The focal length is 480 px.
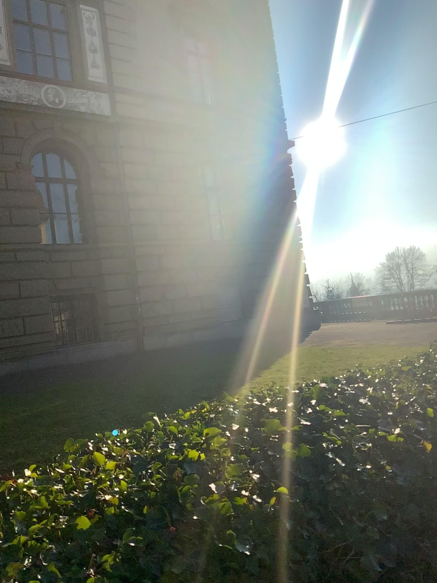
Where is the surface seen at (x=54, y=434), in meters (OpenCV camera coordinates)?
(-1.46, 1.34, 4.33)

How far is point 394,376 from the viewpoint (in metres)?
2.14

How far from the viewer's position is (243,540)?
1.10 m

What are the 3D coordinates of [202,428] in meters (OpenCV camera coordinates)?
(-0.05, 0.50, 1.68)

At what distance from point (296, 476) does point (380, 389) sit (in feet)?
2.58

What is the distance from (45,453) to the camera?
385 centimetres

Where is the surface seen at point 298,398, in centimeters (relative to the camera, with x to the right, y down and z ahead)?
(32, 46, 194)

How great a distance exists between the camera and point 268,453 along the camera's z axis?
4.82ft

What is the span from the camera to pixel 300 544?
1.17 meters

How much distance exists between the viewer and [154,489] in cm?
121

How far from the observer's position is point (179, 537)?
3.48ft

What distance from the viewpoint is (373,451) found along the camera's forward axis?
1.48 m

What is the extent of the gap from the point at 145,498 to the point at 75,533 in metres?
0.19

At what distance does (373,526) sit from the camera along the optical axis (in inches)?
48.2

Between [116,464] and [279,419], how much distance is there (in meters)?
0.60
